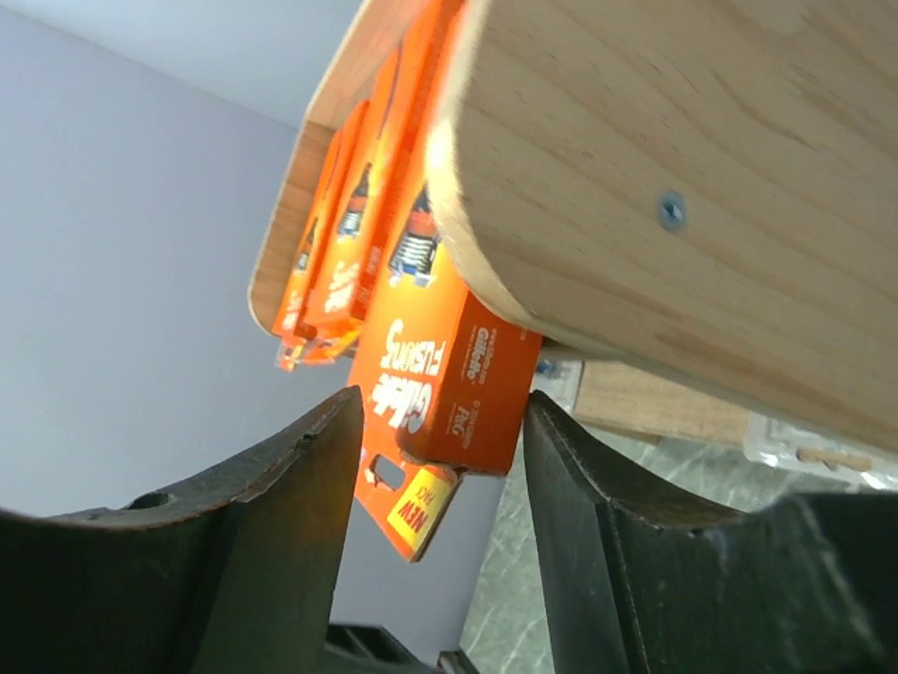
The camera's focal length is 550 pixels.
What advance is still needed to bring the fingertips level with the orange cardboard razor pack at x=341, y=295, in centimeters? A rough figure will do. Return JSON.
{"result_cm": 11}
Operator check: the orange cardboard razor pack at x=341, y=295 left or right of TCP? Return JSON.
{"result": "left"}
